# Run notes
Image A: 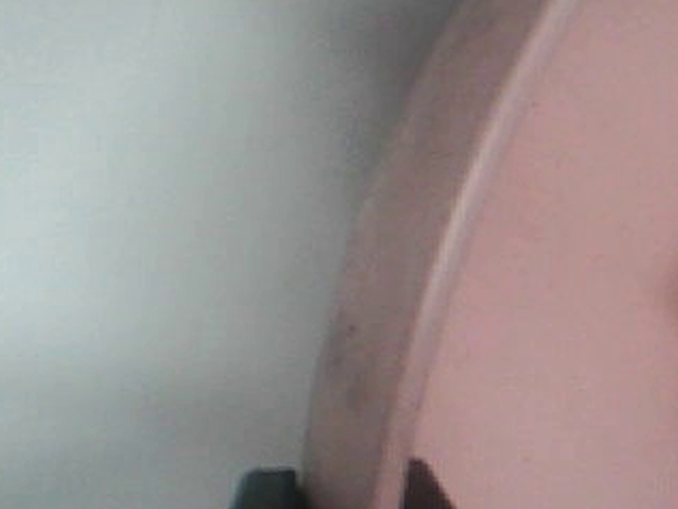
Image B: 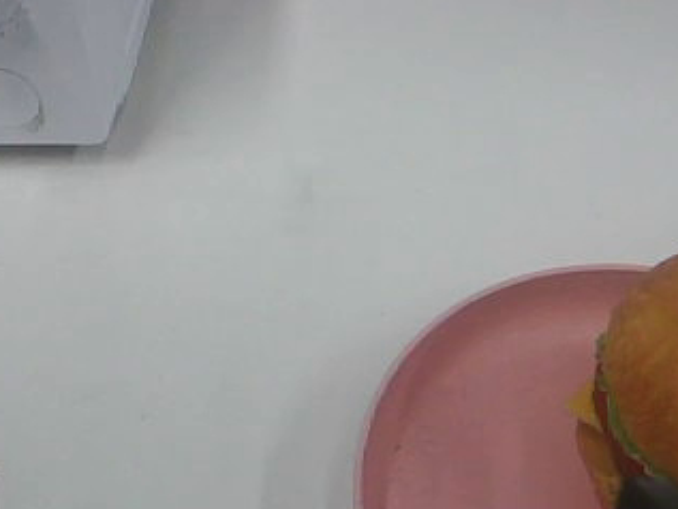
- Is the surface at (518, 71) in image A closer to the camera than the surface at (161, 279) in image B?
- Yes
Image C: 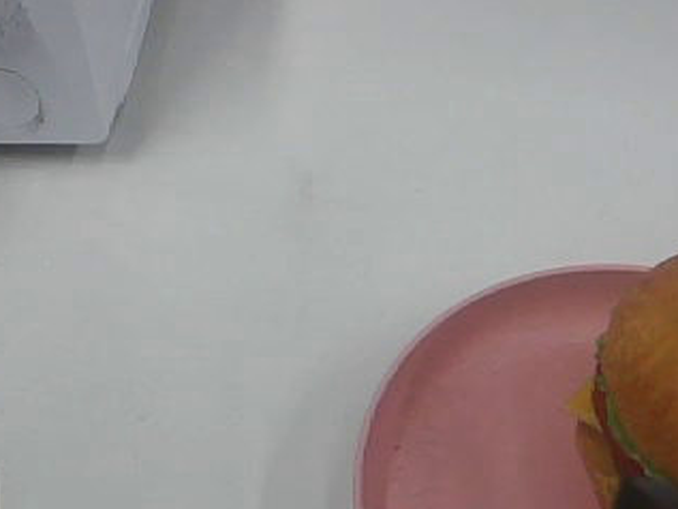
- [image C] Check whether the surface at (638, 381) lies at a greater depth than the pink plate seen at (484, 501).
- No
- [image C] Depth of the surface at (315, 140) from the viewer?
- 557 mm
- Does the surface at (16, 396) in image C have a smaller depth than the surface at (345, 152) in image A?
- No
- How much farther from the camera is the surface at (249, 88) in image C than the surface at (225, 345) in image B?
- 132 mm
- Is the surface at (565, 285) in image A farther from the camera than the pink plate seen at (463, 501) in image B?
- No
